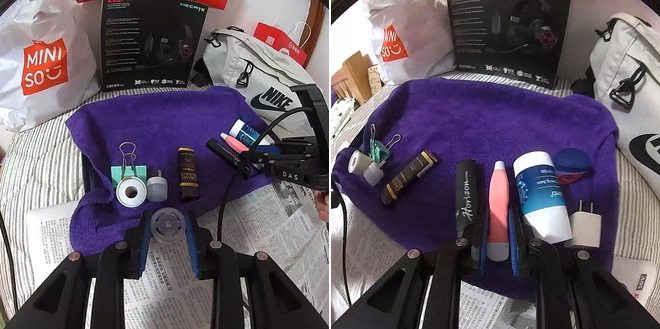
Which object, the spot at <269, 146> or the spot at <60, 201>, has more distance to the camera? The spot at <269, 146>.
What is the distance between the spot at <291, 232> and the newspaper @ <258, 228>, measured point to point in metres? 0.075 m.
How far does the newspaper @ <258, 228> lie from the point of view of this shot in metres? 0.171 m.
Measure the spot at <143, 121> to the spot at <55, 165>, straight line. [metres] 0.158 m.
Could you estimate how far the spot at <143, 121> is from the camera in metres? 0.254 m.
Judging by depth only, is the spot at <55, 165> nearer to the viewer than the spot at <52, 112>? Yes.
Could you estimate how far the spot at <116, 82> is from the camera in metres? 0.301 m.
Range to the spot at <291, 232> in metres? 0.166 m.
